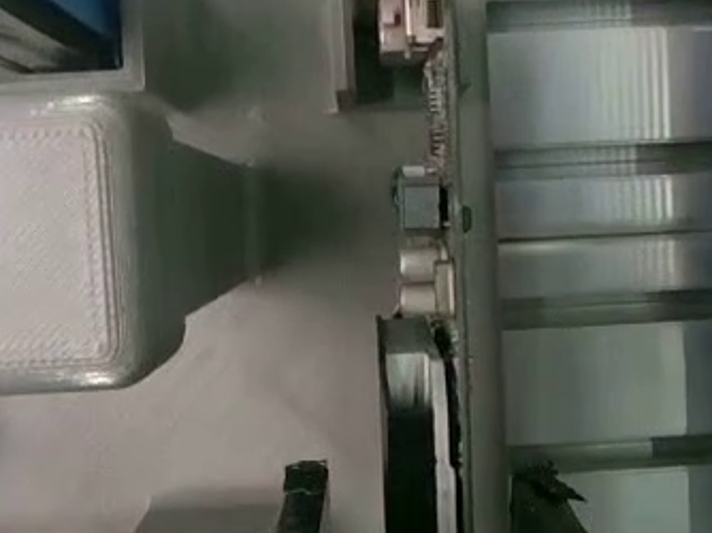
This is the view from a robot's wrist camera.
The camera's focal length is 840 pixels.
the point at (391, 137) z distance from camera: 21.8 cm
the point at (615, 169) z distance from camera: 22.3 cm
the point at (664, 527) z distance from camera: 22.8 cm
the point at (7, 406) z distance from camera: 22.2 cm
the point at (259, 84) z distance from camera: 21.7 cm
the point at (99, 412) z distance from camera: 22.3 cm
